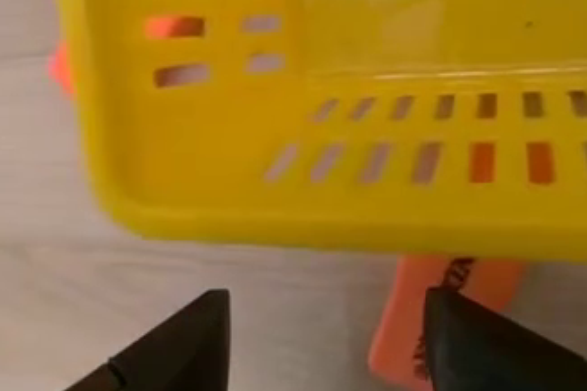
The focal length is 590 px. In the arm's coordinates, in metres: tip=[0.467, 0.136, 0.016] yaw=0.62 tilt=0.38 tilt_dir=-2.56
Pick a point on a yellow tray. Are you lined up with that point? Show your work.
Yellow tray: at (519, 76)
Where the gripper would land: (369, 262)
Error right in the picture ≈ 0.027 m
Error up in the picture ≈ 0.042 m
Picture right, in the arm's axes = (cos(yaw), sin(yaw)) = (cos(0.62), sin(0.62)) = (0.814, 0.581)
Picture up, in the arm's axes = (-sin(yaw), cos(yaw)) = (-0.581, 0.814)
Move = error right * picture right + error up * picture up = 0.027 * (0.814, 0.581) + 0.042 * (-0.581, 0.814) = (-0.002, 0.050) m
Target = tip + move = (0.467, 0.136) + (-0.002, 0.050) = (0.465, 0.186) m
Distance to move = sqrt((-0.002)^2 + 0.050^2) = 0.050 m
Lined up (within 0.02 m)? 0.050 >= 0.02, so no
